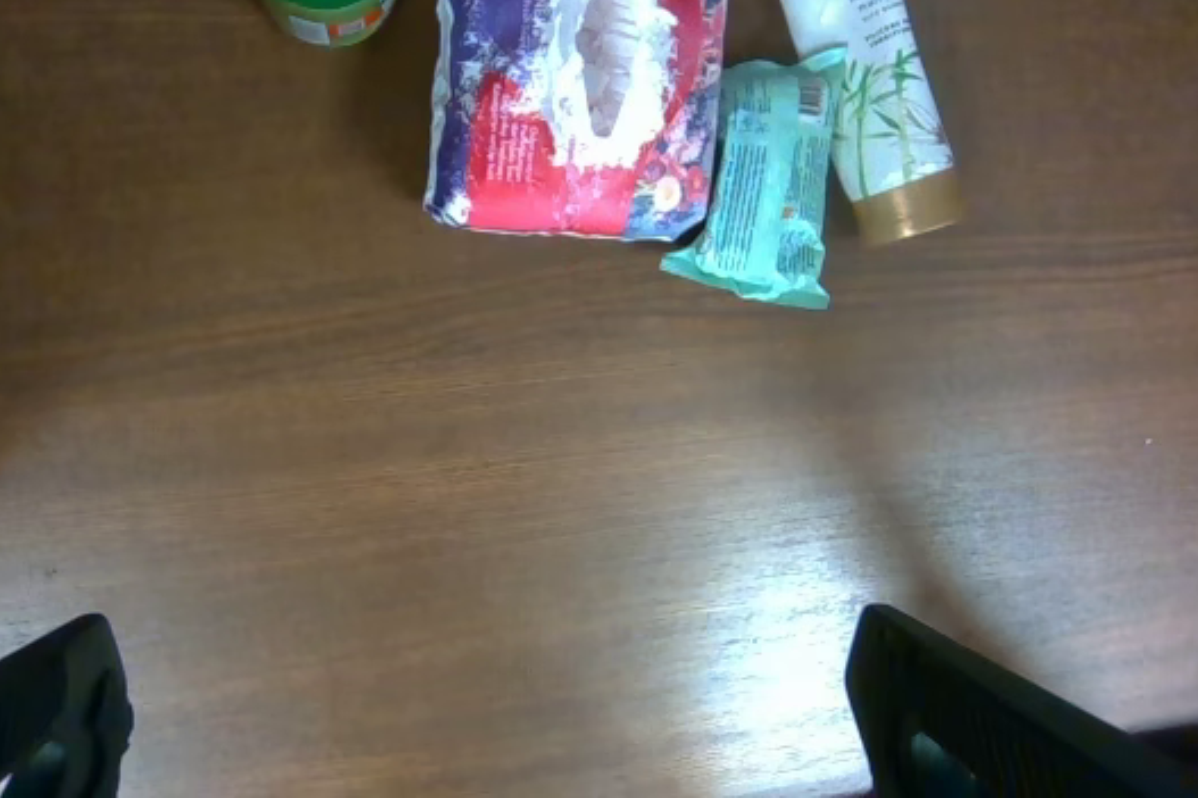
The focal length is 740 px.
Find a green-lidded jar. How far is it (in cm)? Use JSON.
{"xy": [330, 12], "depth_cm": 29.4}
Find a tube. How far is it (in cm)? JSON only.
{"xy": [901, 117], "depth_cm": 35.0}
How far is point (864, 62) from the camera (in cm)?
35.1
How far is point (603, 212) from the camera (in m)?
0.330
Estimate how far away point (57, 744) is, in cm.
8.2
